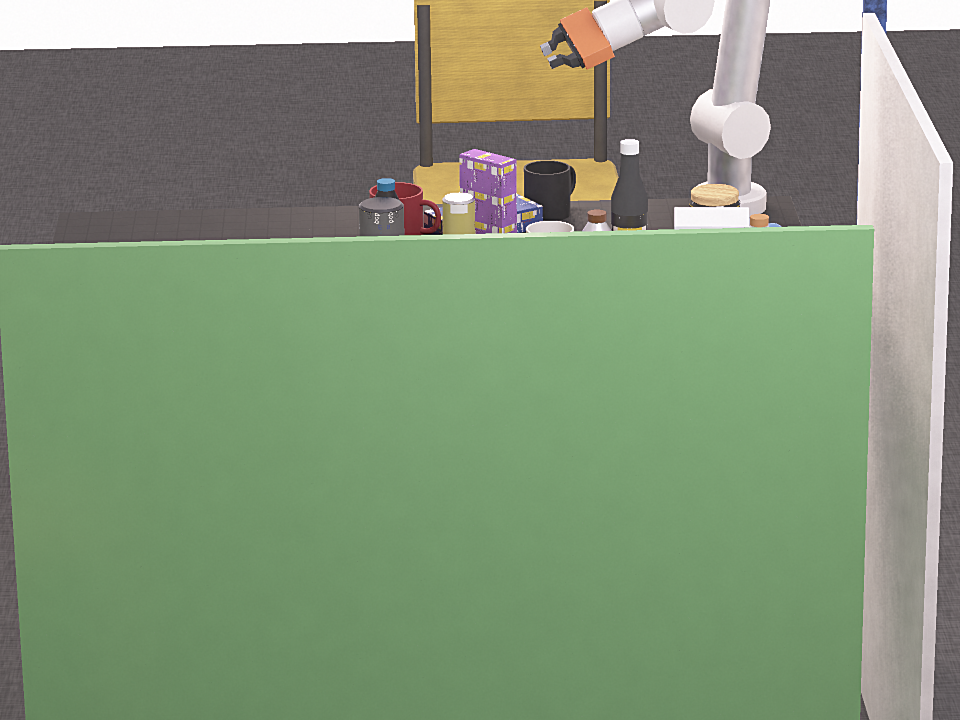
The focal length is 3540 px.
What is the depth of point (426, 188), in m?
7.563
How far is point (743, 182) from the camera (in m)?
6.075
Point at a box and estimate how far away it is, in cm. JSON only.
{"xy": [490, 190], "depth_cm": 583.9}
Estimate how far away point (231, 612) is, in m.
5.426
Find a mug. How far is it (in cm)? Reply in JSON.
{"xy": [550, 187], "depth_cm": 605.2}
